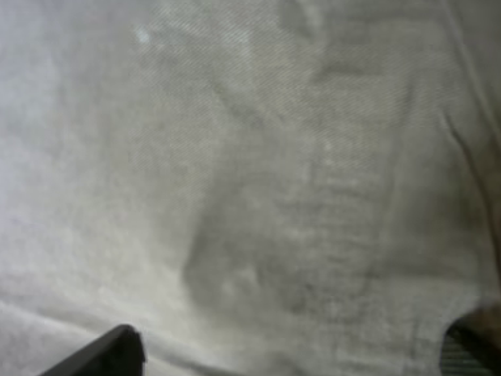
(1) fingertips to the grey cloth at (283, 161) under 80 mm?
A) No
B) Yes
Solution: B)
